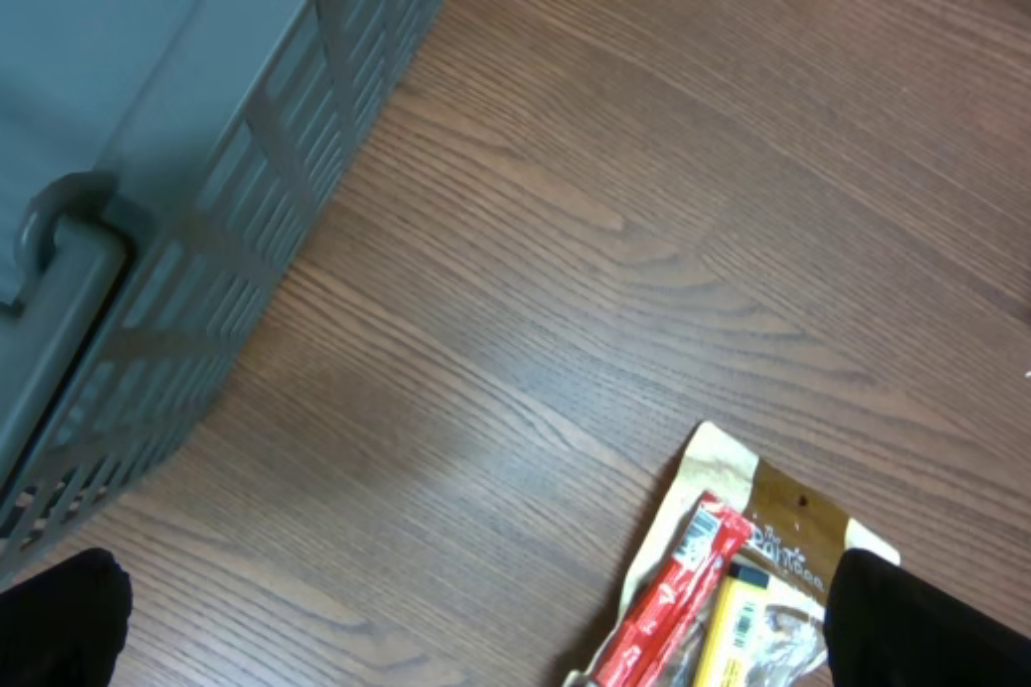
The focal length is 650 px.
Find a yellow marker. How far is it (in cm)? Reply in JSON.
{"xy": [736, 624], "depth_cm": 36.2}
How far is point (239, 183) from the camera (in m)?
0.195
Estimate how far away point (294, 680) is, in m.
0.378
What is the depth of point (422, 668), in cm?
38.2
